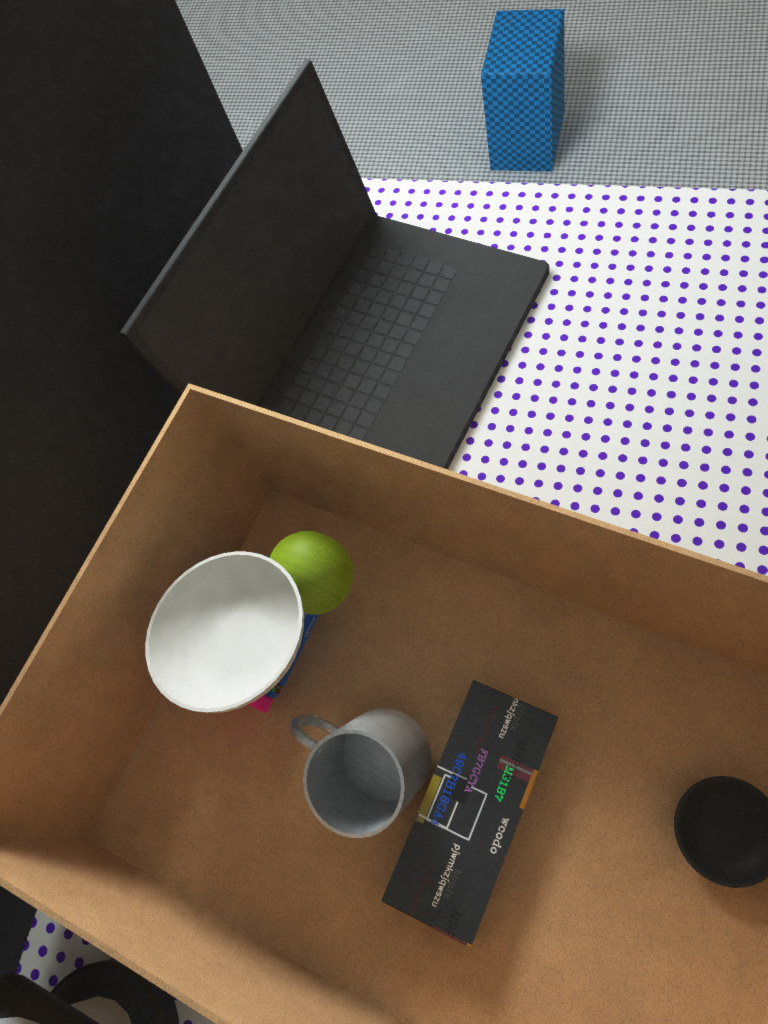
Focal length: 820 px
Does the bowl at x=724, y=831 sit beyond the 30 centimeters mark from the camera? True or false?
True
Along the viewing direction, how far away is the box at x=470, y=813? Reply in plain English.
I'd estimate 69.3 centimeters.
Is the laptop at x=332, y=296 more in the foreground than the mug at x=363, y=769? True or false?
False
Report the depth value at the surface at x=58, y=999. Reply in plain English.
Close to 63.3 centimeters.
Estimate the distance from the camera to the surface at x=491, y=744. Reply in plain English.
The camera is 71.1 centimeters from the surface at x=491, y=744.
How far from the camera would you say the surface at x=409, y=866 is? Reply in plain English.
I'd estimate 68.4 centimeters.
